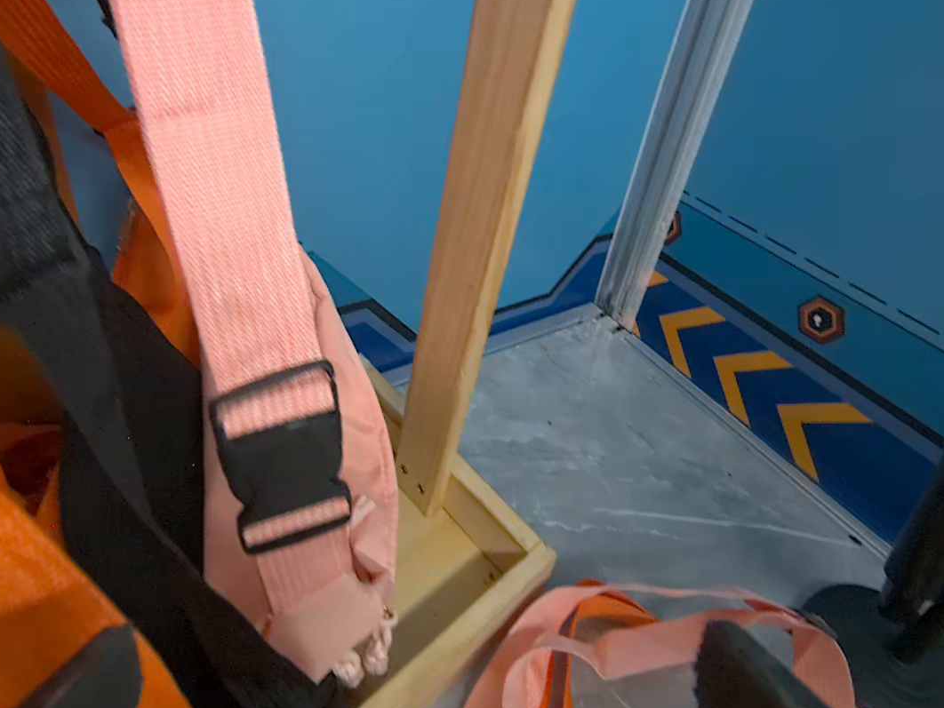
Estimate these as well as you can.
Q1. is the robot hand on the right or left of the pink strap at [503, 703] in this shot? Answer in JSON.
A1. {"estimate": "left"}

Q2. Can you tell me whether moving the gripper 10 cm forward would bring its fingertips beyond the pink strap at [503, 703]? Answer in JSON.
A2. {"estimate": false}

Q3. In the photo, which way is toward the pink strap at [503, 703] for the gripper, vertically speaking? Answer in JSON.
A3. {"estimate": "down"}

